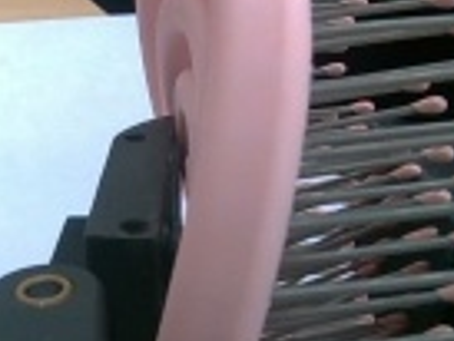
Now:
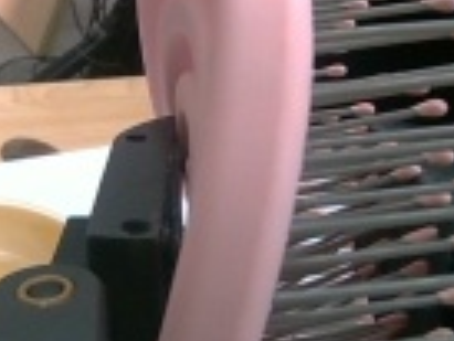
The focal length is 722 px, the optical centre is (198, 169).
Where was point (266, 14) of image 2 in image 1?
moved
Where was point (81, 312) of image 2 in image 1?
on the gripper
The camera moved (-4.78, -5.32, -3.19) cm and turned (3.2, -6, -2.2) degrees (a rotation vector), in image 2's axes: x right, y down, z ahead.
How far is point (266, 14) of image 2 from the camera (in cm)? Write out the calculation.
In image 1: it moved, so can't triangulate
Estimated depth ≈ 6.7 cm
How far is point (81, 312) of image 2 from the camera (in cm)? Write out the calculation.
In image 1: it moves with the camera, so can't triangulate
Estimated depth ≈ 7.0 cm
